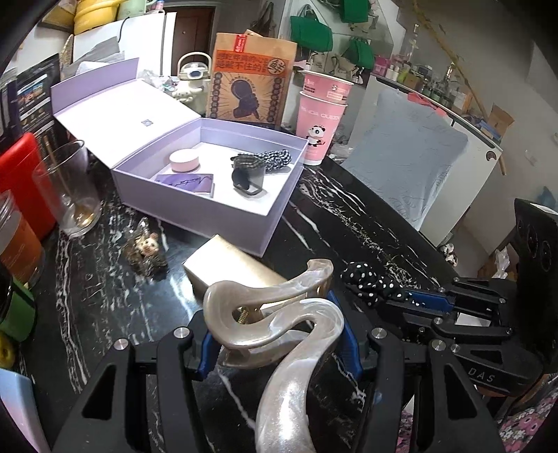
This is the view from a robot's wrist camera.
Checking: how far is the surface at (119,173) from the surface at (198,84)?
(a) 21.4cm
(b) 38.8cm
-> b
Is the distance from the camera to the surface at (119,173) smaller than the distance from the camera to the surface at (302,315)?
(a) Yes
(b) No
-> b
What depth does the camera see the surface at (198,84) at?
(a) 43.3cm
(b) 92.1cm
(c) 196.3cm
-> a
From the viewpoint of this shot, is the surface at (208,139) under 30cm away?
(a) Yes
(b) No
-> b
What's the 3D distance the surface at (315,321) to the surface at (248,404)?
(a) 3.0cm
(b) 7.2cm
(c) 4.7cm
(d) 11.2cm
-> d
Of the surface at (132,85) and the surface at (315,321), which sits deeper in the scene?
(a) the surface at (132,85)
(b) the surface at (315,321)
-> a
